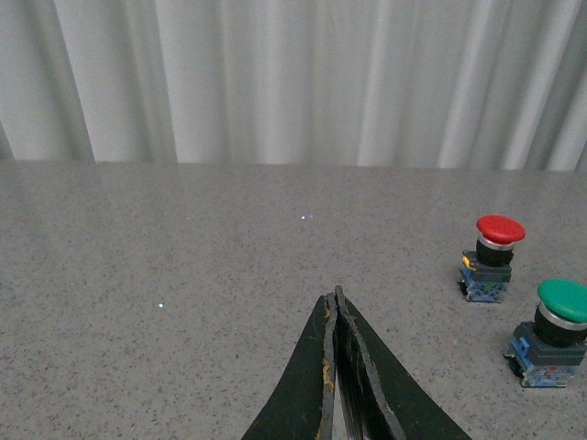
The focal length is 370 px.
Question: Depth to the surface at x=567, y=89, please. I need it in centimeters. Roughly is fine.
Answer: 58 cm

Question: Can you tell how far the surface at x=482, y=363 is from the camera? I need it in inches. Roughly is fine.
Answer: 11 in

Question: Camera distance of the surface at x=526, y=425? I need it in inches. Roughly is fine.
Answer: 9 in

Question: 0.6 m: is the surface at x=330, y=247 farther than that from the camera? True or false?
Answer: false

